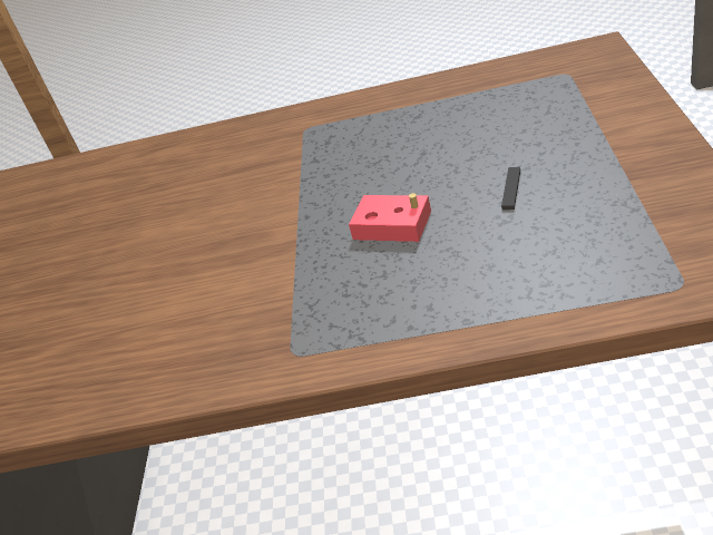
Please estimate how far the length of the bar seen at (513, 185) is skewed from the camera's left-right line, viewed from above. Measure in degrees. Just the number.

76

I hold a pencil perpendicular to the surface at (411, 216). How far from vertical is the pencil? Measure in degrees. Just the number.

1

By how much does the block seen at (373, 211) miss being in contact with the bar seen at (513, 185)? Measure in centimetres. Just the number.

7.7

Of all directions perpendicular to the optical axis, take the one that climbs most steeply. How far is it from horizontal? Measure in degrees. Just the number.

52

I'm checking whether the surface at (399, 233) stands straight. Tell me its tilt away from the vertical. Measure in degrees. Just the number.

0

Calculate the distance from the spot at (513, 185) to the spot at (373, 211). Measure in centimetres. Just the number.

15.5

